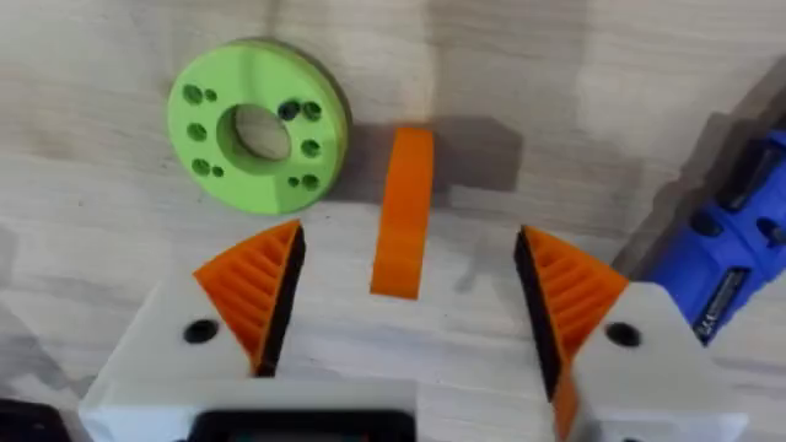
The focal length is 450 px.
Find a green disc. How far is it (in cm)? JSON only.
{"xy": [254, 73], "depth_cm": 20.6}
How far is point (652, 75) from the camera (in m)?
0.21
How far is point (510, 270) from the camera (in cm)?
27.6
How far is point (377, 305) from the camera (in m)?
0.30
